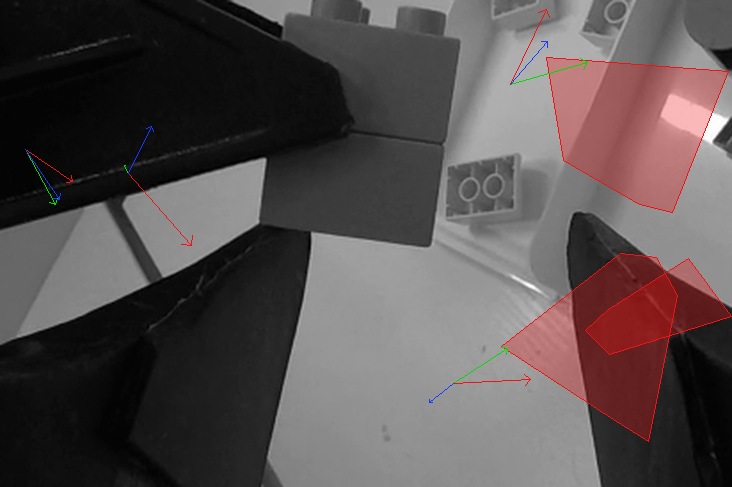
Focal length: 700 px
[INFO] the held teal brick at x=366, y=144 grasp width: 0.7 inches.
